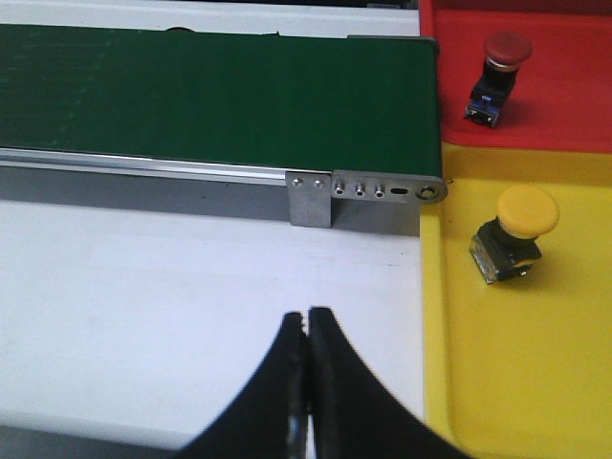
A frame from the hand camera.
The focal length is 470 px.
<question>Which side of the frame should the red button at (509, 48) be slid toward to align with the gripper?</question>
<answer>Left</answer>
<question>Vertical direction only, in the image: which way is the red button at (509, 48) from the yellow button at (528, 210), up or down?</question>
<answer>Up</answer>
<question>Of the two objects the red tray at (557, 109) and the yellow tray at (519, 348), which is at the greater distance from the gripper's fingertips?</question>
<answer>The red tray</answer>
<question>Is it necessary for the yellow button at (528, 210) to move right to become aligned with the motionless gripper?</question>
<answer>No</answer>
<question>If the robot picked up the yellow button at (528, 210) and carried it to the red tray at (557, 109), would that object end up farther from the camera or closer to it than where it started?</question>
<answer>Farther</answer>
